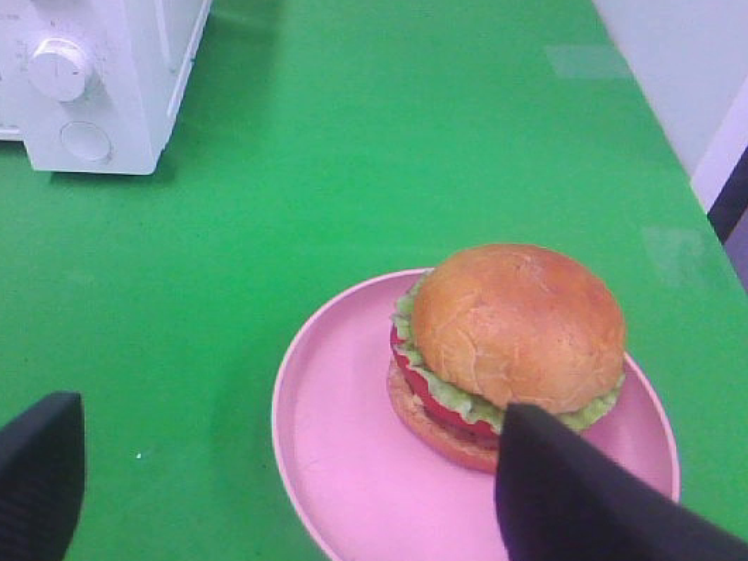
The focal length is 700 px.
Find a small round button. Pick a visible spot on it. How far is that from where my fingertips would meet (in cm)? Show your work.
Where the fingertips would meet: pixel (300, 447), depth ≈ 12.0 cm
Small round button: pixel (59, 62), depth ≈ 43.9 cm
Ahead = object depth - fingertip depth = 43.9 - 12.0 = 31.9 cm
Right of the fingertips ≈ -14.8 cm
Down from the fingertips ≈ -15.6 cm
Distance = √(ahead² + right² + down²) = √(31.9² + (-14.8)² + (-15.6)²) = 38.5 cm
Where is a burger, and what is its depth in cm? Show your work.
Position in the image: (510, 323)
Opposite edges: (391, 400), (614, 298)
Size in pixels = √((614 - 391)² + (400 - 298)²) = 245 px
Actual size ≈ 13.3 cm
Distance = focal length × actual size / size in pixels = 700 × 13.3 / 245 = 38.0 cm
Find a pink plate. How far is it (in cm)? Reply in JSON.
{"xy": [400, 518], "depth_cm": 37.8}
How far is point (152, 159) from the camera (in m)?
0.515
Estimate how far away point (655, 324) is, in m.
0.466
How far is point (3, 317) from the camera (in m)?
0.467
